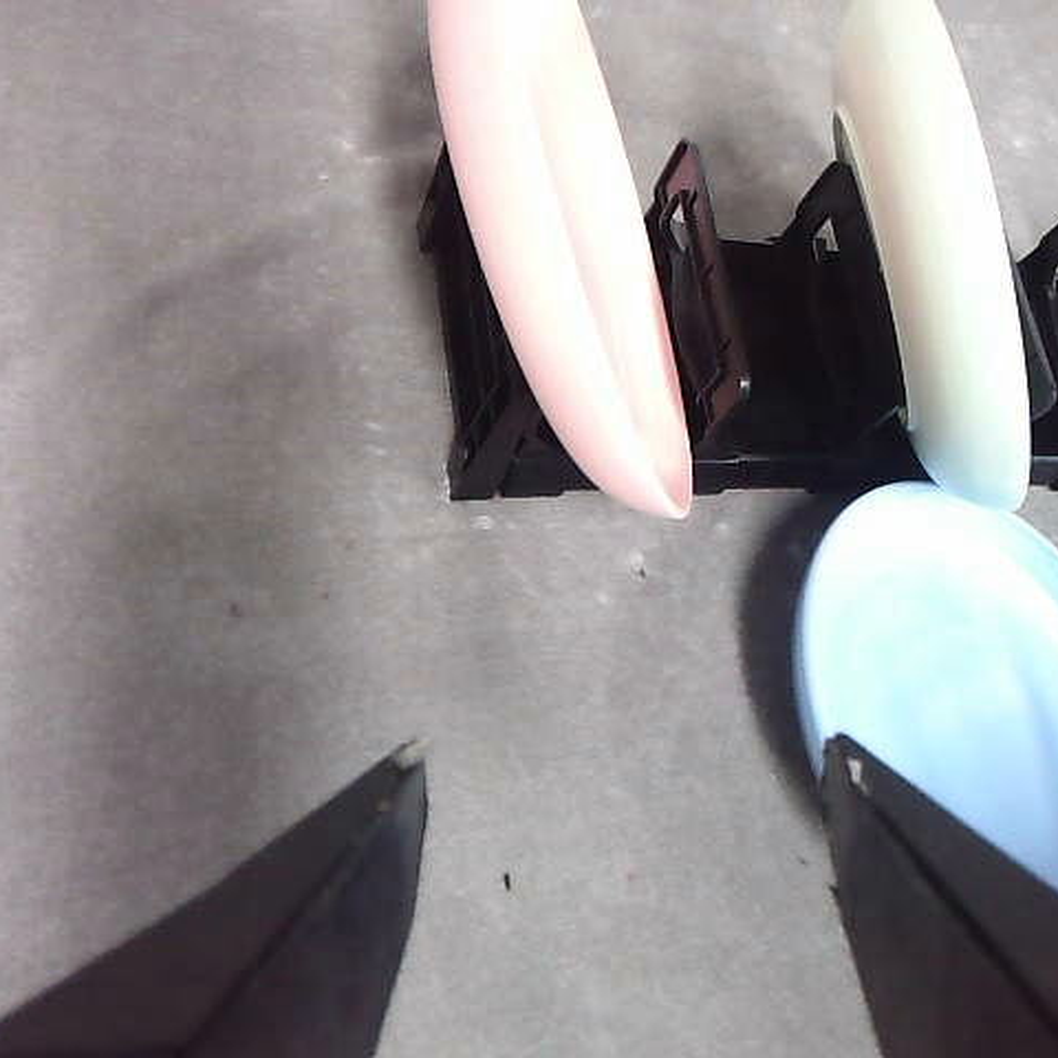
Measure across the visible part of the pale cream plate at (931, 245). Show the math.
Physical size ~ 3.9 cm
Edge pixels: (882, 267), (1004, 238)
Apparent size = sqrt((1004 - 882)**2 + (267 - 238)**2) = 125 px
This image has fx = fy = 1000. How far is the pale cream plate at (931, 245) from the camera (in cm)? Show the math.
Depth = focal length * physical size / apparent size = 1000 * 3.9 / 125 = 31.2 cm
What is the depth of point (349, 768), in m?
0.319
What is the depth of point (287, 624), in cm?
32.8
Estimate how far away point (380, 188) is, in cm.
40.3
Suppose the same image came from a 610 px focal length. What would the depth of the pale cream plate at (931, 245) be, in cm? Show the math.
Depth = focal length * physical size / apparent size = 610 * 3.9 / 125 = 19.0 cm
